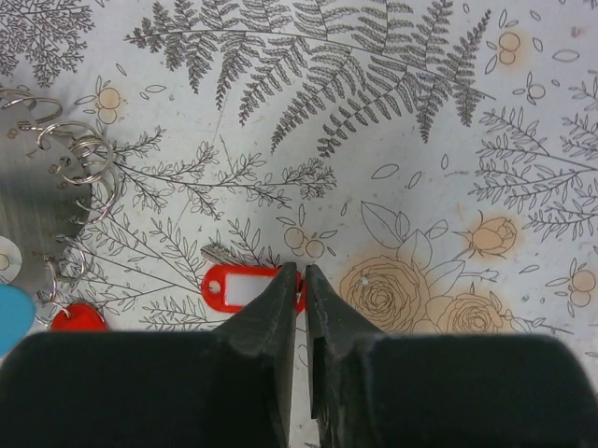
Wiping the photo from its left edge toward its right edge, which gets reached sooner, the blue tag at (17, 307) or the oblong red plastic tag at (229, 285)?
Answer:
the blue tag
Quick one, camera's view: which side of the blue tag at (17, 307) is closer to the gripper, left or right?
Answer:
right
